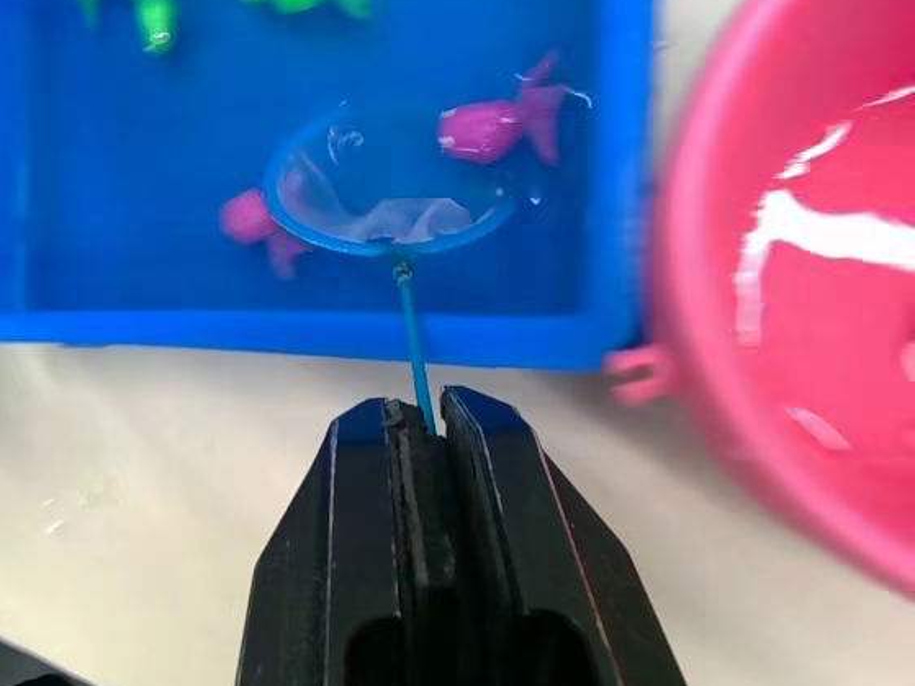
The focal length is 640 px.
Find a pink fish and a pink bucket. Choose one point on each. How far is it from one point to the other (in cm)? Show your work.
Pink fish: pixel (247, 221), depth ~ 20.6 cm
Pink bucket: pixel (781, 328), depth ~ 15.9 cm
Offset in the image plane ~ 14.9 cm
Depth offset = 20.6 - 15.9 = 4.7 cm
Distance = sqrt(offset in the image plane**2 + depth offset**2) = sqrt(14.9**2 + 4.7**2) = 15.6 cm
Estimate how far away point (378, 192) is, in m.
0.192
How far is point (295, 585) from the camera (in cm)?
6.1
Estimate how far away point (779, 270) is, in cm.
15.8
